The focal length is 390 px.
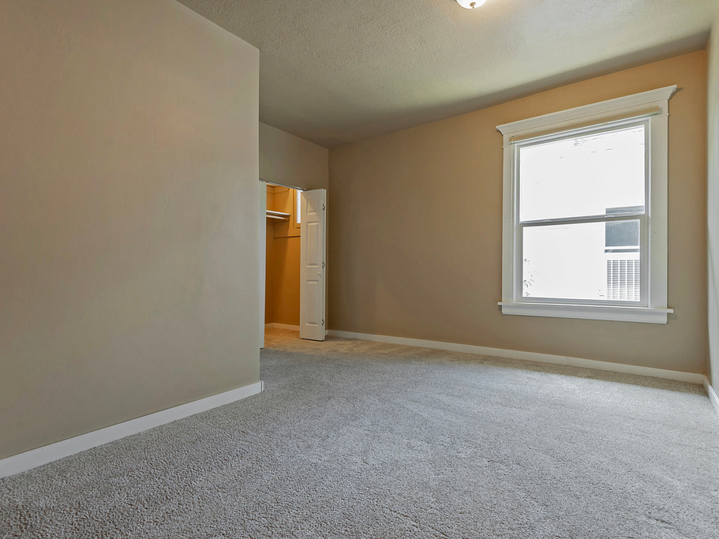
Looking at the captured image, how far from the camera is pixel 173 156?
2581 mm

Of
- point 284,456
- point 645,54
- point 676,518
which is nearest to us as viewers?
point 676,518

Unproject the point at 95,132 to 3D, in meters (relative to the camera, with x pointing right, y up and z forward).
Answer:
(-1.45, 0.75, 2.22)

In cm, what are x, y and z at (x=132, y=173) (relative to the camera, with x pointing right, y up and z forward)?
(-134, 57, 238)

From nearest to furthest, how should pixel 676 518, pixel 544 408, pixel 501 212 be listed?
pixel 676 518, pixel 544 408, pixel 501 212

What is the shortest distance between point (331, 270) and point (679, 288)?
410cm

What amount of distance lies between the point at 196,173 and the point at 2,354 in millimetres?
1451

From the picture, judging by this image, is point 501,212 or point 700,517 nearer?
point 700,517

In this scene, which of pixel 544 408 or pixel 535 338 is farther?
pixel 535 338

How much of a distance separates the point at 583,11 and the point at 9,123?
357cm

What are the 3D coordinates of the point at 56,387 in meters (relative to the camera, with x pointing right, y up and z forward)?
(-1.54, -0.60, 2.05)

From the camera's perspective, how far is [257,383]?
3.13 m

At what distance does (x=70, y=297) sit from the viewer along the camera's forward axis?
6.91 ft

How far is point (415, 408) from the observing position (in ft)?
8.88

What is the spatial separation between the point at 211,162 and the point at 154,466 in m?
1.91

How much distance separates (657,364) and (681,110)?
2225 mm

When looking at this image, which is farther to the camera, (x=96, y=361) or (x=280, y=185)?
(x=280, y=185)

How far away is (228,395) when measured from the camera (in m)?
2.89

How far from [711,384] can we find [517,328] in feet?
5.35

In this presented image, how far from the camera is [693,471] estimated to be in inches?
71.0

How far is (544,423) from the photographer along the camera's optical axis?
2.42m

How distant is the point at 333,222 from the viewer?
5884 millimetres

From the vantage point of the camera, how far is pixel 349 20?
296 centimetres
